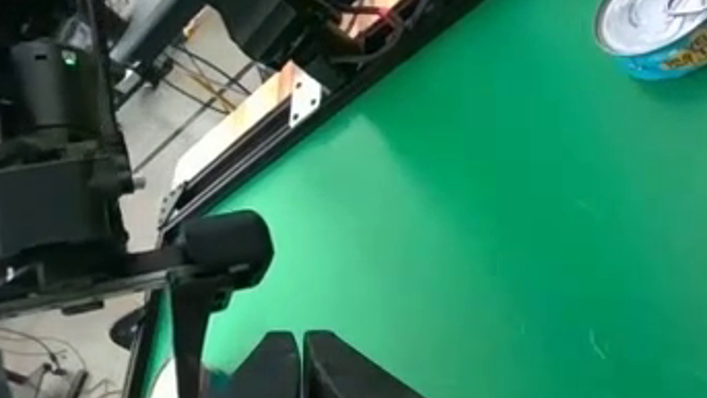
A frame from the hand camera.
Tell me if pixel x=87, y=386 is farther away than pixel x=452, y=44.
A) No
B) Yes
B

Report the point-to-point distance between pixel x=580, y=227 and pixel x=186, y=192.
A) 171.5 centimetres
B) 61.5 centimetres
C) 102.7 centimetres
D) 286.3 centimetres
B

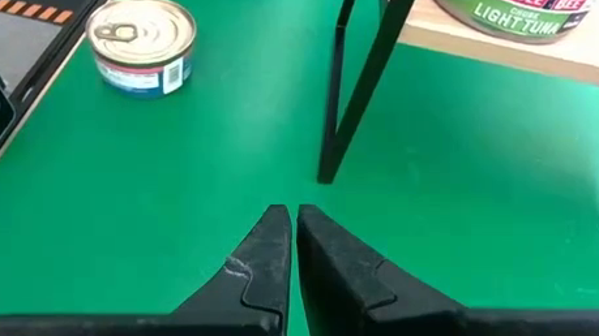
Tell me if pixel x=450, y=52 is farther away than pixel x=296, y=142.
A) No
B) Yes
A

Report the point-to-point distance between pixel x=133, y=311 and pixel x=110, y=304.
1.5 centimetres.

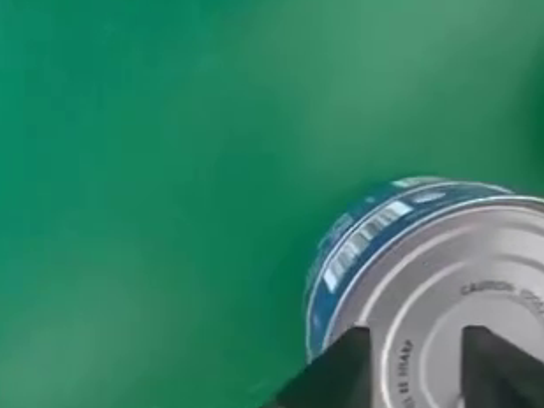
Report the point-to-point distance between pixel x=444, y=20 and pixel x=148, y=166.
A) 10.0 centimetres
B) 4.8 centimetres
A

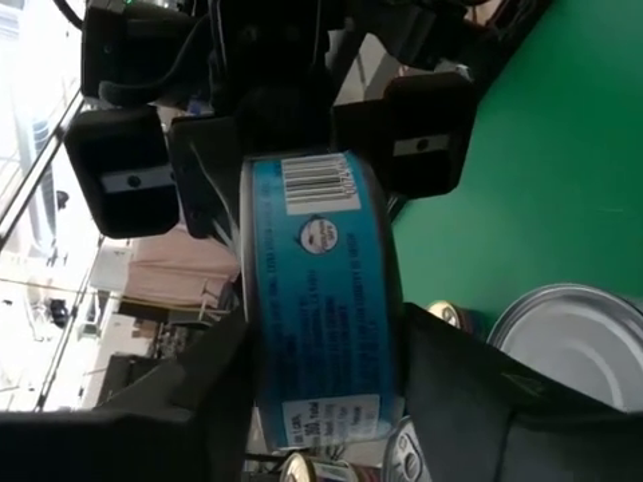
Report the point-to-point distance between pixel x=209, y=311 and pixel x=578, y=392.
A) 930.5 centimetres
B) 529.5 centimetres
B

